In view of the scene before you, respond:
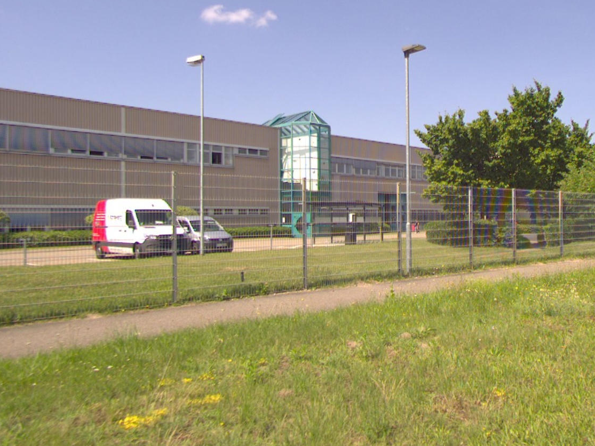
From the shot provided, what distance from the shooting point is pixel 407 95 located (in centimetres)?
1183

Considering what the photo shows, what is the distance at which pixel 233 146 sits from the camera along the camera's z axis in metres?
48.3

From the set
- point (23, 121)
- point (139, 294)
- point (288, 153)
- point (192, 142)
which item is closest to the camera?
point (139, 294)

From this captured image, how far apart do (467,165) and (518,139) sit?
3.25 metres

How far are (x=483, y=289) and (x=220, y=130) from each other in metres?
41.0

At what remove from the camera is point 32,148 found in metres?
38.3

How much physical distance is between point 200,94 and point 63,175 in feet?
71.6

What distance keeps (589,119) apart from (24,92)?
40.8 meters

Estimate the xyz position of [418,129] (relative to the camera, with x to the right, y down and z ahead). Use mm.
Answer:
(6976, -5182, 29713)

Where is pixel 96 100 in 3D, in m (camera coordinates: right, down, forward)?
(-14.65, -8.78, 40.81)

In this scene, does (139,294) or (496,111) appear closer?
(139,294)

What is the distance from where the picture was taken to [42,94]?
38624 mm

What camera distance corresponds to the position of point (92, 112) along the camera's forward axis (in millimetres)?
40737

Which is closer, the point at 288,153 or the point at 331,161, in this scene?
the point at 331,161

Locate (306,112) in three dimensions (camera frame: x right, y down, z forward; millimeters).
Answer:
(931, -10340, 51268)

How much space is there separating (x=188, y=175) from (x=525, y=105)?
2864cm

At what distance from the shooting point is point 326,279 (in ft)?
34.4

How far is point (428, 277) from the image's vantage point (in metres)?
11.5

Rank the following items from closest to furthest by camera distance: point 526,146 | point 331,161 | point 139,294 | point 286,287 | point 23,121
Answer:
point 139,294 < point 286,287 < point 526,146 < point 23,121 < point 331,161

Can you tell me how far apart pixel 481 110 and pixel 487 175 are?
3.31 m

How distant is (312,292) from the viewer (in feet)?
31.6

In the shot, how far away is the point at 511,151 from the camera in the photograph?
1006 inches
